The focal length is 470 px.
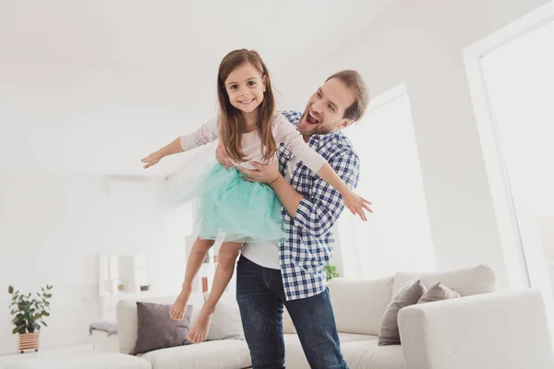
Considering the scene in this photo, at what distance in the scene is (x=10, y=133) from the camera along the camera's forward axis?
580 cm

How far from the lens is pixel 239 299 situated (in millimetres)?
1320

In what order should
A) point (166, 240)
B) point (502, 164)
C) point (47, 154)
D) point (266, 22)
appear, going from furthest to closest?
point (166, 240) → point (47, 154) → point (266, 22) → point (502, 164)

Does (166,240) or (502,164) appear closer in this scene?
(502,164)

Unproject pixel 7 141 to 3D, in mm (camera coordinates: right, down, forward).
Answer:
(-3535, -564, 6113)

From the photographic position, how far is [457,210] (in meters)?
3.22

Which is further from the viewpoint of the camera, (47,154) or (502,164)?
(47,154)

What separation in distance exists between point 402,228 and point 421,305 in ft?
6.77

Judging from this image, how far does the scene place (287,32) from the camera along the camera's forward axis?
13.2ft

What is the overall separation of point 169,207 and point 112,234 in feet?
22.4

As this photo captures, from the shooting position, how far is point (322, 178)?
1278mm

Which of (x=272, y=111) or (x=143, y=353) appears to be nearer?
(x=272, y=111)

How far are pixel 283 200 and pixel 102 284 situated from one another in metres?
7.13

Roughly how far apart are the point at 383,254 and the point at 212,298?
122 inches

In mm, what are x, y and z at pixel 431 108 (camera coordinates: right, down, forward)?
(1138, -561, 3426)

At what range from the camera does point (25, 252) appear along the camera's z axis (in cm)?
733

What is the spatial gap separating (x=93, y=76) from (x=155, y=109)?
0.98 meters

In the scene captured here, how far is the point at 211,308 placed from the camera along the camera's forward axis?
144cm

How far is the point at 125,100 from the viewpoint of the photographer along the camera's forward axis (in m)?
5.14

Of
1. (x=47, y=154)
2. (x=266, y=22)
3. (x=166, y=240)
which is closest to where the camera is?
(x=266, y=22)

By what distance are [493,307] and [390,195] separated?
2.06 meters

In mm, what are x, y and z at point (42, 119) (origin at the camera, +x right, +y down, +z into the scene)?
(-2751, -762, 5449)

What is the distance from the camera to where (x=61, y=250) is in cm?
759
